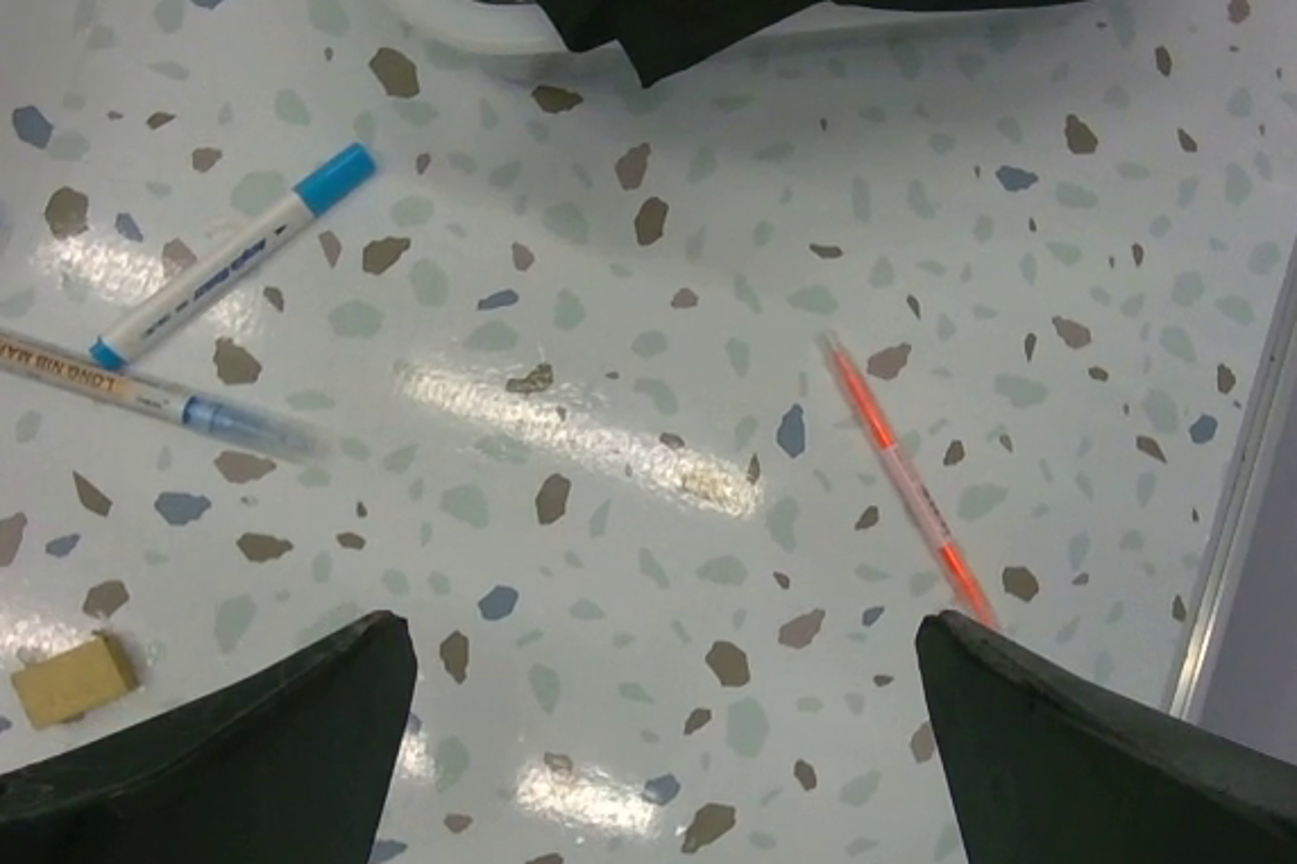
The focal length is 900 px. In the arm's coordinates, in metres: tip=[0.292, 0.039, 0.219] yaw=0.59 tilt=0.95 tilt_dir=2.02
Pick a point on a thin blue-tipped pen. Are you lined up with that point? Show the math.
Thin blue-tipped pen: pixel (87, 379)
Spot straight below the gripper: (567, 592)
Offset right in the image ≈ -0.171 m
Offset up in the image ≈ 0.076 m
Image right, in the arm's axes = (cos(yaw), sin(yaw)) = (cos(0.59), sin(0.59)) = (0.831, 0.556)
Image up, in the arm's axes = (-sin(yaw), cos(yaw)) = (-0.556, 0.831)
Move = offset right × image right + offset up × image up = -0.171 × (0.831, 0.556) + 0.076 × (-0.556, 0.831) = (-0.184, -0.032) m
Goal = tip + move = (0.292, 0.039) + (-0.184, -0.032) = (0.108, 0.007) m
Distance to move = √((-0.184)² + (-0.032)²) = 0.187 m
Lined up (within 0.02 m)? 0.187 ≥ 0.02, so no
